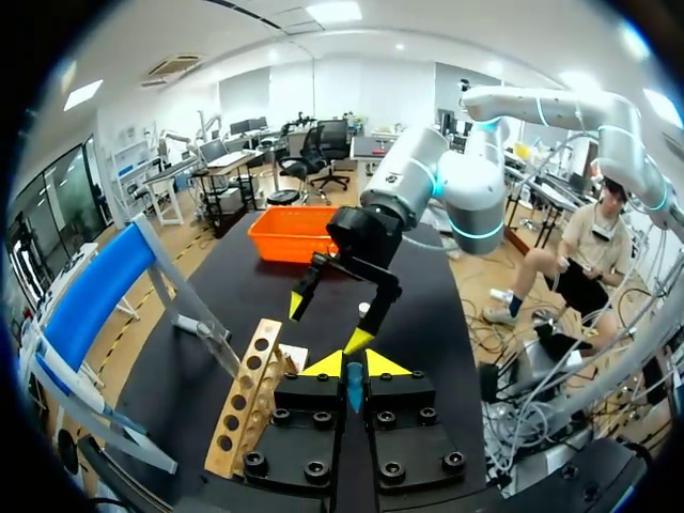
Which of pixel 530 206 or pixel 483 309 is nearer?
pixel 483 309

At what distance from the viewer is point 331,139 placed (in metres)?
2.83

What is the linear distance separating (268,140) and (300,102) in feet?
9.84

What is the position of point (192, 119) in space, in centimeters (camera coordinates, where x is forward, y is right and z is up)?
(341.5, -373.9, 346.4)

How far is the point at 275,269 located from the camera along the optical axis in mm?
538

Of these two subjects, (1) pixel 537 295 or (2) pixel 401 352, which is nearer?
(2) pixel 401 352

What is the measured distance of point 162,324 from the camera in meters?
0.38

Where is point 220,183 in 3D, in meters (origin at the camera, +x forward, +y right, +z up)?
(2.428, -1.716, 1.093)

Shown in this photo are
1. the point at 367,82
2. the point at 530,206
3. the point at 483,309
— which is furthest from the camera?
the point at 367,82

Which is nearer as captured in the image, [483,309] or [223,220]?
[483,309]

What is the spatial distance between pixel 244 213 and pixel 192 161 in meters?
1.20

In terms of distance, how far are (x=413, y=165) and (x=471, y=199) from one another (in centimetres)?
9.8

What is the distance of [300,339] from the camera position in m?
0.39

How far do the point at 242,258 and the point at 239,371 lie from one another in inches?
16.69

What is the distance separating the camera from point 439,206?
2.34 meters

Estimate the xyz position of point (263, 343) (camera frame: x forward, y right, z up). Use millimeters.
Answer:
(309, -135, -114)

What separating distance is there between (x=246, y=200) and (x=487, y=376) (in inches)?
111.96

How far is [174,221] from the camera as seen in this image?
7.753 feet

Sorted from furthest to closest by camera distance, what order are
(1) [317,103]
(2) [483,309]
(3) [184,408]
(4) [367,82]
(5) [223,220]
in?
(1) [317,103], (4) [367,82], (5) [223,220], (2) [483,309], (3) [184,408]

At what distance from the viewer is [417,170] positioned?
299mm

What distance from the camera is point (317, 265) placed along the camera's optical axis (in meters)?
0.32

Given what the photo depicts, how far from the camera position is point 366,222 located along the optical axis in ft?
0.77

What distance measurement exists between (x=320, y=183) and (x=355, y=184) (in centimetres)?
52.1
